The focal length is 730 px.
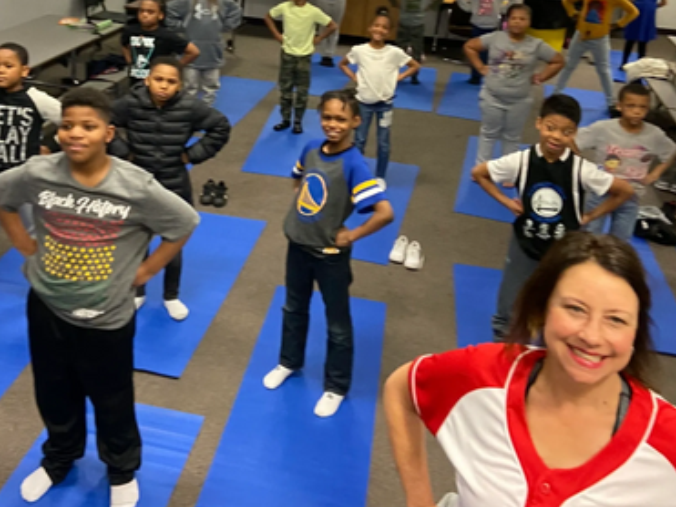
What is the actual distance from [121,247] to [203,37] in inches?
187

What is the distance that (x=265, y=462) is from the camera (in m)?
3.23

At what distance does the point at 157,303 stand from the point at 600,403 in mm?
3322

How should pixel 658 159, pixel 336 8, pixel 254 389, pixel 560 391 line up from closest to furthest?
pixel 560 391 → pixel 254 389 → pixel 658 159 → pixel 336 8

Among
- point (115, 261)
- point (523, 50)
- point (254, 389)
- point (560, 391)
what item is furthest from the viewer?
point (523, 50)

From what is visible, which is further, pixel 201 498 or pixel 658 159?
pixel 658 159

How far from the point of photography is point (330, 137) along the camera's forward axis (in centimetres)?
319

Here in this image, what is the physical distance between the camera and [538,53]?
539 cm

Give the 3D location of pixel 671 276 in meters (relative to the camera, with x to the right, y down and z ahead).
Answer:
(2.44, 0.17, 5.36)

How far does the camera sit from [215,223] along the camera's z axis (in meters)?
5.41

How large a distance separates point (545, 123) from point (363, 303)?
171 cm

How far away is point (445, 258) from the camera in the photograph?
17.3ft

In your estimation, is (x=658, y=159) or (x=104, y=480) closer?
(x=104, y=480)

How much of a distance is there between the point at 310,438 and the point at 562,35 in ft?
27.2

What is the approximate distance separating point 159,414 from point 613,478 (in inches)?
97.9

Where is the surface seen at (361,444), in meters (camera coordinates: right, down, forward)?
(0.11, 0.89, 3.40)

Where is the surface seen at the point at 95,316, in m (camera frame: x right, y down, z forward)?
(-0.81, 0.21, 2.42)

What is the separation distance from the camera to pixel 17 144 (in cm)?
382

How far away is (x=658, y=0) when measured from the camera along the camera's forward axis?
31.0 feet

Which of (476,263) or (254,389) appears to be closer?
(254,389)

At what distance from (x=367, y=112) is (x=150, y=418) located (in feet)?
11.0

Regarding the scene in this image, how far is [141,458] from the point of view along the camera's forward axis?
2.96 m

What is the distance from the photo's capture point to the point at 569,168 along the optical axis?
3.39 m
